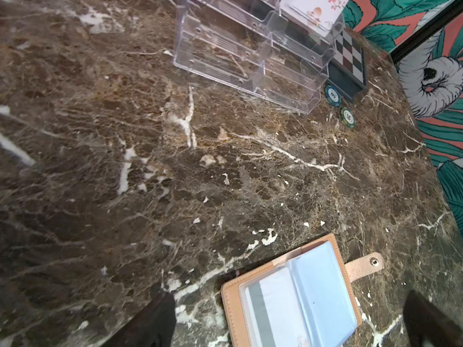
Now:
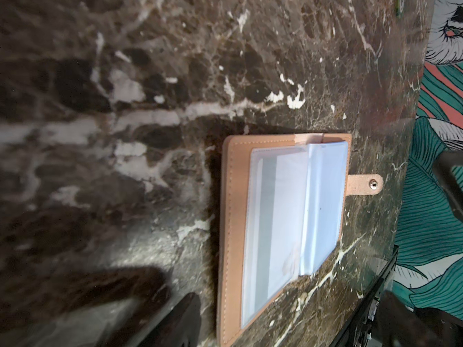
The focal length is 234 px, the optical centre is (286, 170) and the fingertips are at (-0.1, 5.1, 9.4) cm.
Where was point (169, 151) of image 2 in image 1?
[196, 303]
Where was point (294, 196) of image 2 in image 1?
[285, 301]
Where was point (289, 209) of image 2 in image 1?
[283, 312]
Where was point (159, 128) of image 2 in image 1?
[189, 294]
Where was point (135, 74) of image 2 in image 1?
[176, 276]
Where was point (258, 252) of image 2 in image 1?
out of view
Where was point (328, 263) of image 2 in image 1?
out of view
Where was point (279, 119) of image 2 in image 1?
[259, 256]
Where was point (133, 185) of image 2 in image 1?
[182, 326]
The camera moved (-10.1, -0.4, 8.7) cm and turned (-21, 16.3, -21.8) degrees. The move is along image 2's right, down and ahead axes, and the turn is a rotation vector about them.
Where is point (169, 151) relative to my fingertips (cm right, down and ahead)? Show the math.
Match in image 1: (196, 303)
Lens distortion: small
Without the rotation = (196, 303) rotated by (21, -16.3, 21.8) degrees = (92, 164)
Disparity in x = 92 - 169 = -77 px
Pixels from centre = 92 - 286 = -194 px
Depth = (focal length * move right - pixels from centre * move ahead) / disparity = (234 * (-10.1) - (-194) * 8.7) / (-77) = (-2363.4 - (-1687.8)) / (-77) = -675.6 / (-77) = 8.8 cm
Right of the camera = (x - centre x) * depth / focal length = (169 - 286) * 8.8 / 234 = -4.4 cm
Down from the camera = (y - centre y) * depth / focal length = (151 - 170) * 8.8 / 234 = -0.7 cm
Offset = (right, down, depth) - fingertips = (-4.4, -0.7, 8.8) - (-0.1, 5.1, 9.4) = (-4.3, -5.8, -0.6) cm
Between the fingers? no
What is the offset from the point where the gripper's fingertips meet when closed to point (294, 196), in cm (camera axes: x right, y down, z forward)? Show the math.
Match in image 1: (285, 301)
Lens distortion: small
Without the rotation = (285, 301) rotated by (21, -16.3, 21.8) degrees = (190, 189)
Disparity in x = 190 - 294 = -104 px
Pixels from centre = 190 - 286 = -96 px
Depth = (focal length * move right - pixels from centre * move ahead) / disparity = (234 * (-10.1) - (-96) * 8.7) / (-104) = (-2363.4 - (-835.2)) / (-104) = -1528.2 / (-104) = 14.7 cm
Right of the camera = (x - centre x) * depth / focal length = (294 - 286) * 14.7 / 234 = 0.5 cm
Down from the camera = (y - centre y) * depth / focal length = (196 - 170) * 14.7 / 234 = 1.6 cm
Offset = (right, down, depth) - fingertips = (0.5, 1.6, 14.7) - (-0.1, 5.1, 9.4) = (0.6, -3.5, 5.3) cm
Between the fingers? no
